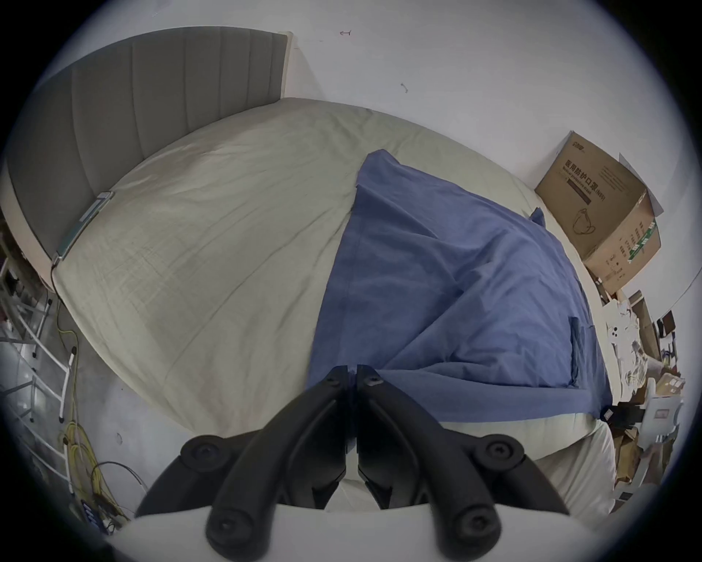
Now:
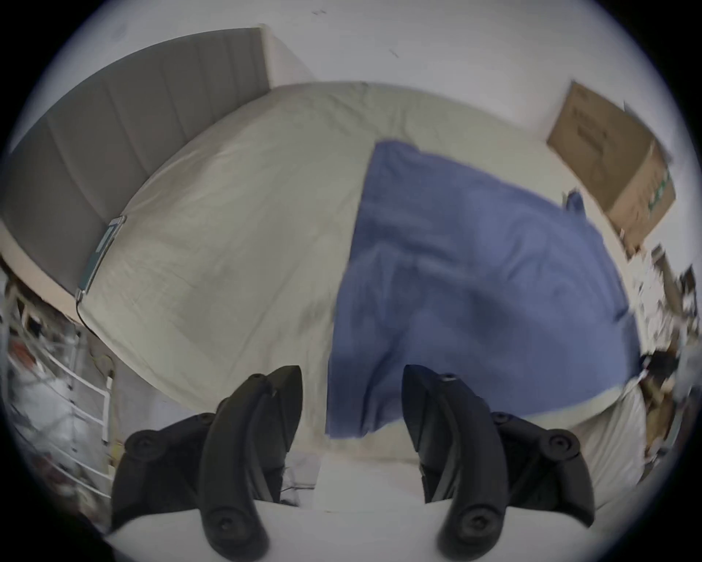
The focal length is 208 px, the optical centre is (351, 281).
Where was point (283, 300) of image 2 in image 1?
[238, 303]
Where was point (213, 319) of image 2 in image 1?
[170, 309]
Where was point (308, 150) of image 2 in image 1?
[296, 165]
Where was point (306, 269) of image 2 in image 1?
[266, 277]
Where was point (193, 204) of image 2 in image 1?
[178, 195]
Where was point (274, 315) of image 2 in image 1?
[226, 315]
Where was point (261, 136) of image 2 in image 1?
[257, 143]
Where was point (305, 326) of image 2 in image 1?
[254, 331]
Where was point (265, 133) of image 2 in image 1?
[262, 141]
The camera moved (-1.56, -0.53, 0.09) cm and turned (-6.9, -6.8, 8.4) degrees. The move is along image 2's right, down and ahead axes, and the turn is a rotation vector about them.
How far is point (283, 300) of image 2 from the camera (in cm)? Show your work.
Same point in image 1: (238, 303)
Lens distortion: too large to triangulate
Depth by eye ≈ 16.5 cm
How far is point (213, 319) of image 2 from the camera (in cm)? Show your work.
Same point in image 1: (170, 309)
Lens distortion: too large to triangulate
Depth by eye ≈ 15.4 cm
